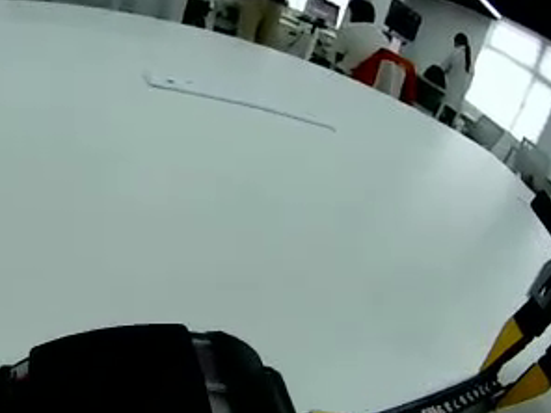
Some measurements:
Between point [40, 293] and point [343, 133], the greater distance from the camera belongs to point [343, 133].
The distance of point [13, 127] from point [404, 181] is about 16.8 inches.
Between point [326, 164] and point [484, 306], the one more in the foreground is point [484, 306].
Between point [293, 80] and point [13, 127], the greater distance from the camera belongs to point [293, 80].
